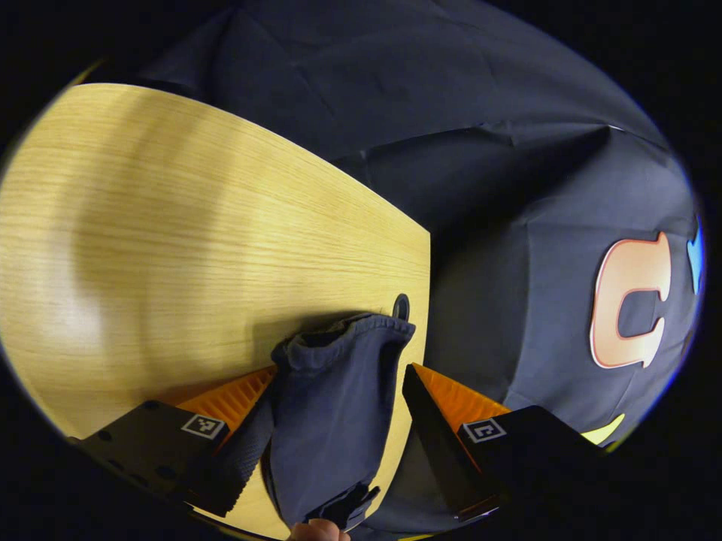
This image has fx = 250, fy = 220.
The distance from the camera to pixel [543, 346] is 12.3in.
The distance between the lens and pixel [491, 258] is 14.7in.
The range from the camera to pixel [265, 234] is 5.6in.
